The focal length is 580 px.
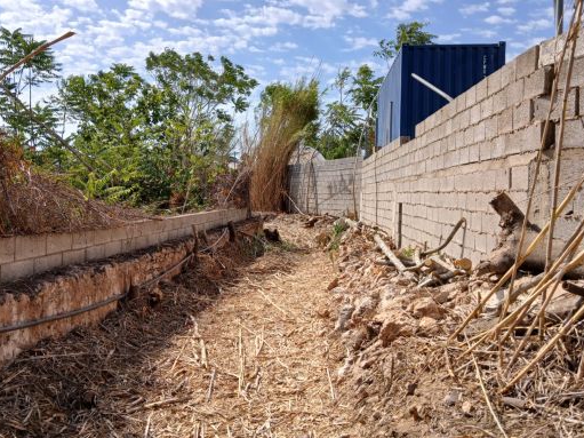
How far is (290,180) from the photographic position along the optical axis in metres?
17.8

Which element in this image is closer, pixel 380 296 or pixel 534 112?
pixel 534 112

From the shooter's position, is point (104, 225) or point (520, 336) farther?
point (104, 225)

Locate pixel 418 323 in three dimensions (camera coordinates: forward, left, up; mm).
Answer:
(3667, -797, -654)

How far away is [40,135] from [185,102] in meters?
4.23

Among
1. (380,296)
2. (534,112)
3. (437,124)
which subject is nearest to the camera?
(534,112)

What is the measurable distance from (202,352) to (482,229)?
2.41 m

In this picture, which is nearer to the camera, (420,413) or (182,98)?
(420,413)

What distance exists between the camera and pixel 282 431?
3287 millimetres

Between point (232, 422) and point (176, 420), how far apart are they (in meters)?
0.34

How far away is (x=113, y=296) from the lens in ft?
16.3

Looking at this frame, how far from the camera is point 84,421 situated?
10.9ft

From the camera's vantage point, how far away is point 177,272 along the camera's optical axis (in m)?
6.83

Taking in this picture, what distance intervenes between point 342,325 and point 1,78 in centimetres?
303

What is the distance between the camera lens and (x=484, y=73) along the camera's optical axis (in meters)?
8.75

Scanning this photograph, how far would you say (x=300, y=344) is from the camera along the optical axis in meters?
4.84

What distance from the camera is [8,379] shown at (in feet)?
10.8

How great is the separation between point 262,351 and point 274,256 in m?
4.88

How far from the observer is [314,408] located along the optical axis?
354 centimetres

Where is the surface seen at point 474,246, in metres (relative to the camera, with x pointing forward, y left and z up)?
(4.80, -1.50, -0.23)

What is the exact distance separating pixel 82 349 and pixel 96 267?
0.92 m

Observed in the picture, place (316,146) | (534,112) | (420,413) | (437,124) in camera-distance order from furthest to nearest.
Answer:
(316,146) → (437,124) → (534,112) → (420,413)

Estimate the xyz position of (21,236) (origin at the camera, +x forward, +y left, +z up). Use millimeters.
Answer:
(3986, 1882, -119)
